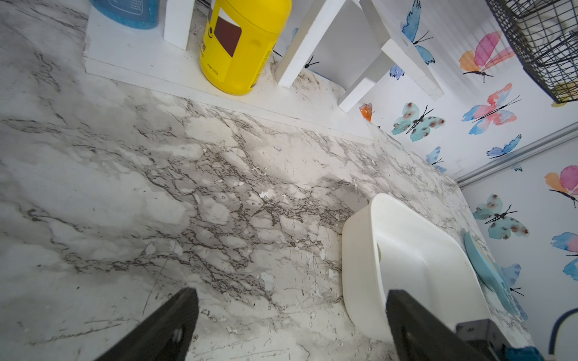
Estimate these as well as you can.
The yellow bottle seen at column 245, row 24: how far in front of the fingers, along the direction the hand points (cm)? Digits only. 17.4
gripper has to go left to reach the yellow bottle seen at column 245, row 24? Yes.
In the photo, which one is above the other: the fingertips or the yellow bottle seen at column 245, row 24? The yellow bottle seen at column 245, row 24.
